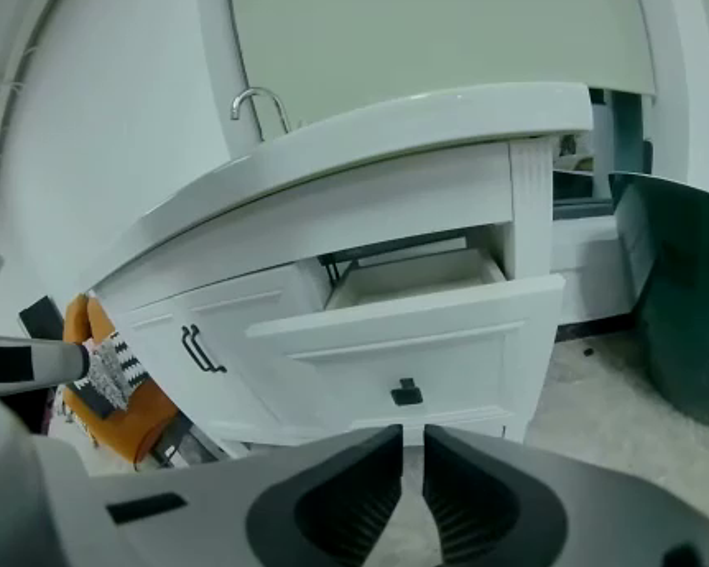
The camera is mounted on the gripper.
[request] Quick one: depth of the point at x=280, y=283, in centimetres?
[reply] 37.2 cm or so.
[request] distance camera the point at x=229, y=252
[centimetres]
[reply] Around 36.9 cm.
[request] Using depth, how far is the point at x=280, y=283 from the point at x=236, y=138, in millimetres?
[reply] About 766 mm.
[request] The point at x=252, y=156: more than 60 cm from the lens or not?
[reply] No.
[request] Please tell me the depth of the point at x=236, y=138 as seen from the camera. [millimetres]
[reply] About 830 mm from the camera.
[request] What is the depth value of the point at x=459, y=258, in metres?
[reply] Roughly 0.401 m.
